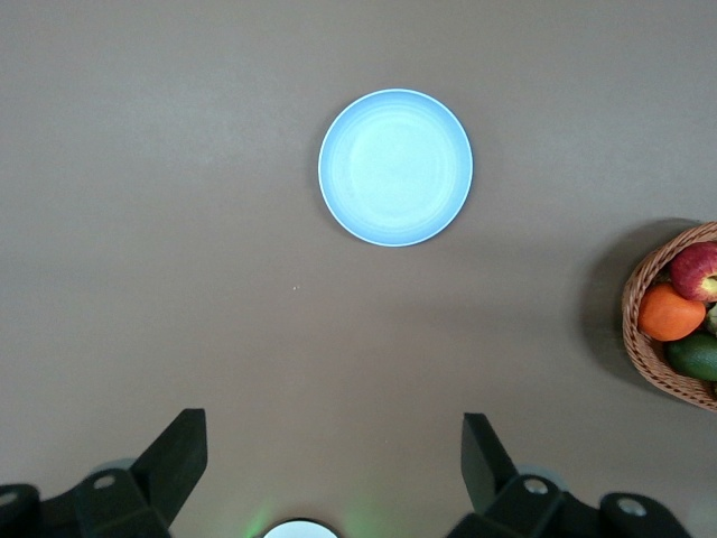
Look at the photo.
If the hand sits mid-frame, which side of it, right or left, has less room to spare because of the apple? right
If the apple were nudged away from the picture's centre line, which way would it travel, right or left? right
If a hand at the photo's centre retreats from the basket located at [650, 336], does it go left or right? left
Facing the same way as the lens, would the basket located at [650, 336] be off to your left or right? right
